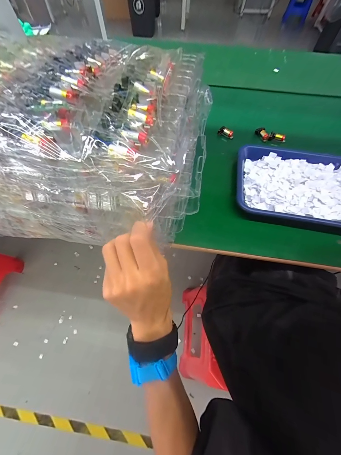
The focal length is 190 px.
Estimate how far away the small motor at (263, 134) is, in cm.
62.2
